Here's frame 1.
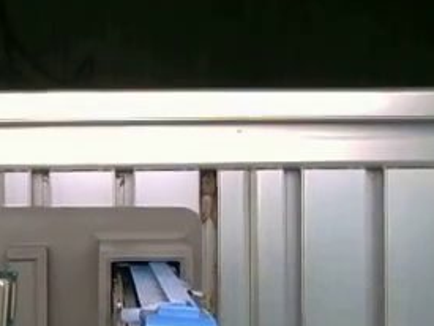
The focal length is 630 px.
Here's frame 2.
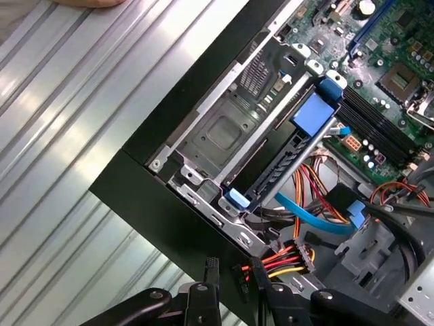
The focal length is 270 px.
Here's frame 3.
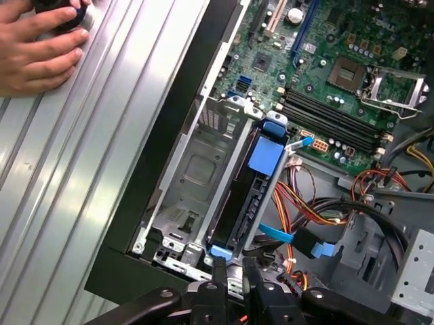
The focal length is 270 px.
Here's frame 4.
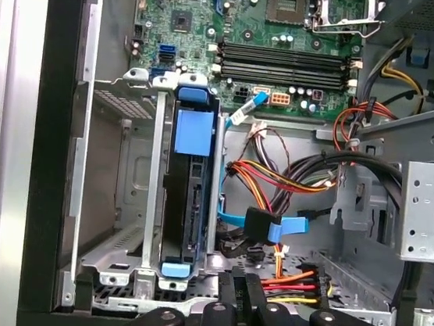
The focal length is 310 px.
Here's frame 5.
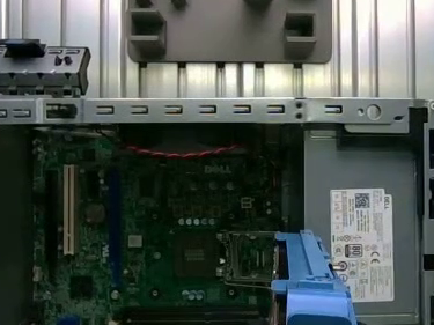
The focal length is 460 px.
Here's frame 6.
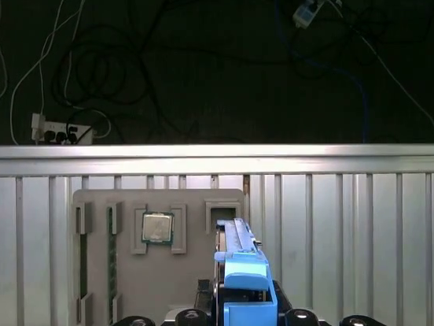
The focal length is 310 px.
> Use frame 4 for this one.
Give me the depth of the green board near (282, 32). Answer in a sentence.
Seen from the camera, the green board near (282, 32) lies at a depth of 13.3 in.
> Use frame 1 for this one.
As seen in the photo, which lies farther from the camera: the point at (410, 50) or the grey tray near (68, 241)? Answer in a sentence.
Between the grey tray near (68, 241) and the point at (410, 50), the one that lies farther from the camera is the point at (410, 50).
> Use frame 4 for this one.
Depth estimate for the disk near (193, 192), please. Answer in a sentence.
The distance from the camera to the disk near (193, 192) is 7.6 in.
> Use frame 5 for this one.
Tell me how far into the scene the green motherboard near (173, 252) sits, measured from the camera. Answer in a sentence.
The photo places the green motherboard near (173, 252) at a depth of 18.0 in.
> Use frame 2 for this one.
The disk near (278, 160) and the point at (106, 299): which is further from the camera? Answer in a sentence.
Between the disk near (278, 160) and the point at (106, 299), the one lying at greater depth is the point at (106, 299).
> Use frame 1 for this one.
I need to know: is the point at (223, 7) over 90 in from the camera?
no
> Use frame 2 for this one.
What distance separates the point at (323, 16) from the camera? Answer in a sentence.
From the look of it, the point at (323, 16) is 13.6 in from the camera.
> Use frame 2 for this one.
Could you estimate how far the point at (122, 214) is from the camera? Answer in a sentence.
The distance from the camera to the point at (122, 214) comes out to 7.1 in.
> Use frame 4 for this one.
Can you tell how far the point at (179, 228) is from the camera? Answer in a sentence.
The depth of the point at (179, 228) is 7.5 in.
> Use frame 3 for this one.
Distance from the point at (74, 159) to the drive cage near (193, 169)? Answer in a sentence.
The distance from the drive cage near (193, 169) to the point at (74, 159) is 6.6 in.
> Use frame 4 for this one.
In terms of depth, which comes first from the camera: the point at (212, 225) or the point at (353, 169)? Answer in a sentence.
Looking at the point at (212, 225) and the point at (353, 169), what sits nearer the lens is the point at (212, 225).
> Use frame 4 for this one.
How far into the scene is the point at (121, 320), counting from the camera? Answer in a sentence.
The scene depth at the point at (121, 320) is 6.5 in.
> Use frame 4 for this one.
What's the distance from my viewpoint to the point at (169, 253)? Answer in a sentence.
The depth of the point at (169, 253) is 7.5 in.
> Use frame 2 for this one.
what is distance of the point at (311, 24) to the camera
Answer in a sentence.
The point at (311, 24) has a depth from the camera of 13.5 in.
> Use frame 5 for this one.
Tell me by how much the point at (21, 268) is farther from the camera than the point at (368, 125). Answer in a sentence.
Along the optical axis, the point at (21, 268) lies beyond the point at (368, 125) by 6.3 in.
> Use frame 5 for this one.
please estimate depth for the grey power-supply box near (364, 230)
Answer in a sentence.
Measured from the camera, the grey power-supply box near (364, 230) is 11.9 in away.
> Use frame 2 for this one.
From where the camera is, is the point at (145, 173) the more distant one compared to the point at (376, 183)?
no
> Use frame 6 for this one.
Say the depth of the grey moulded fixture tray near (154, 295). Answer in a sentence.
The distance from the camera to the grey moulded fixture tray near (154, 295) comes out to 14.6 in.
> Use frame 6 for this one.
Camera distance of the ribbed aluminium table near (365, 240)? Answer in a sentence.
The ribbed aluminium table near (365, 240) sits 15.3 in from the camera.
